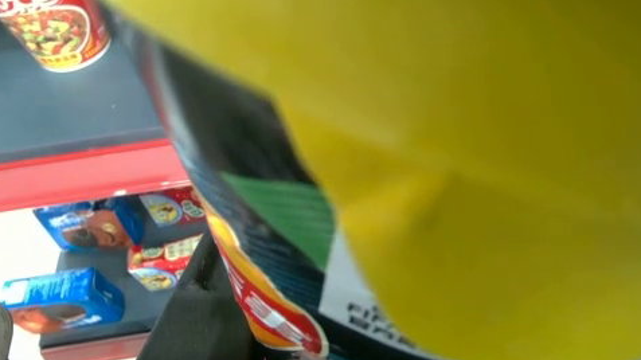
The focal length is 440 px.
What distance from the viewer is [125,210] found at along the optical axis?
0.570m

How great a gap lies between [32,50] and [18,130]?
6.7 cm

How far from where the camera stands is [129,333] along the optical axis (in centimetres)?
55.8

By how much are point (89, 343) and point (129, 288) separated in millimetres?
81

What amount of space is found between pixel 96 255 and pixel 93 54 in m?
0.352

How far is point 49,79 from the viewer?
1.141ft

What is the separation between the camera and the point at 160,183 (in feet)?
1.046

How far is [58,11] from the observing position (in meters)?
0.311

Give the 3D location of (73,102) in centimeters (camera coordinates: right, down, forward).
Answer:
(-19.0, -5.9, 33.2)

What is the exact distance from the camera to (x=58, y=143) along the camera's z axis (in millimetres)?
309

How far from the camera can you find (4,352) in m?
0.280

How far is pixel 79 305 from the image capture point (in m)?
0.518

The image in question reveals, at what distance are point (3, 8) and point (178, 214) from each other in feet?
1.180

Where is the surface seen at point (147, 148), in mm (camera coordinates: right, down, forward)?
(-122, -22, 307)

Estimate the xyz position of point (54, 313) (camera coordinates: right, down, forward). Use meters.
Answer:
(-0.325, 0.164, 0.526)

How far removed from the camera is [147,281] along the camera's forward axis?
56.4cm

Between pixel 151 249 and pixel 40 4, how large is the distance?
330 millimetres

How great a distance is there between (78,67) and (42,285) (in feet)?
1.014
